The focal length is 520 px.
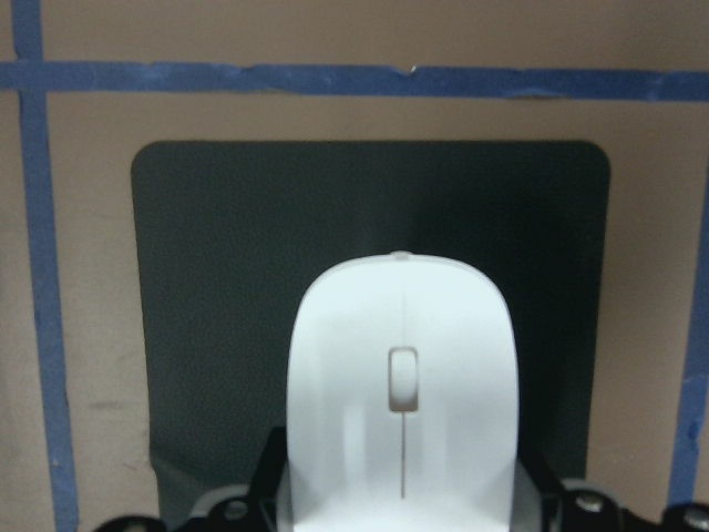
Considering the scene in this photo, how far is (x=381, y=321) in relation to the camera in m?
0.13

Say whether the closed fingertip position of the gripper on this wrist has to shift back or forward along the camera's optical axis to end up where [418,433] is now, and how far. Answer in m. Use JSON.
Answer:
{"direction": "back", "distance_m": 0.027}

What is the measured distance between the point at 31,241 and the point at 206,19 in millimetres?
100

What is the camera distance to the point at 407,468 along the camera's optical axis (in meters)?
0.13

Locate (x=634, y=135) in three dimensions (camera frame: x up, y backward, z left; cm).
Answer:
(4.4, -17.5, -9.4)

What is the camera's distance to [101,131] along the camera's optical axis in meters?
0.18

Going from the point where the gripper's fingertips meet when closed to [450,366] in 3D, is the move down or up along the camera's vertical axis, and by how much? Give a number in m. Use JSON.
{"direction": "up", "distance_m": 0.032}

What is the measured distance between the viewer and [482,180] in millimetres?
178

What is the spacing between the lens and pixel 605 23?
16.9 cm

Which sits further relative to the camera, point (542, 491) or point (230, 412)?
point (230, 412)

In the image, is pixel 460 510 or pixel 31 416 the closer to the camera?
pixel 460 510

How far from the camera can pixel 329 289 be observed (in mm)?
132

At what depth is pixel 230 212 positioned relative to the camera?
0.18 m

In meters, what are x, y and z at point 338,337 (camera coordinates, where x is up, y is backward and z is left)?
(-0.018, -0.131, 0.005)

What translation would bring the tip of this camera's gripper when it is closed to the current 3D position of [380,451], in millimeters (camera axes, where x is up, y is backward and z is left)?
(10, 26, 6)

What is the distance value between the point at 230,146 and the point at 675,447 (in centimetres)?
19.8

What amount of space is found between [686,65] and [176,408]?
0.22m

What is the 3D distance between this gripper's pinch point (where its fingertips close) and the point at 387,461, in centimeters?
2.7

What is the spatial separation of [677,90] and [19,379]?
10.12 inches

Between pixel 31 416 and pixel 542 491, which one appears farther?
pixel 31 416

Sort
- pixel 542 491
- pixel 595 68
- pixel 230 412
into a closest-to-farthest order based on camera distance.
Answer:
pixel 542 491 < pixel 595 68 < pixel 230 412

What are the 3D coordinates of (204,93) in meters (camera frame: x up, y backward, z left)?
(0.059, -0.175, 0.052)

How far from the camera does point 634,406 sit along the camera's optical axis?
7.52 inches

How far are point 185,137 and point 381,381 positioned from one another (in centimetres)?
10.9

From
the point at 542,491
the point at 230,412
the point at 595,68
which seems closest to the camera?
the point at 542,491

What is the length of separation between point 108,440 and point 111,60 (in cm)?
13.9

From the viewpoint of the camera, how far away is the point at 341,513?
13.6cm
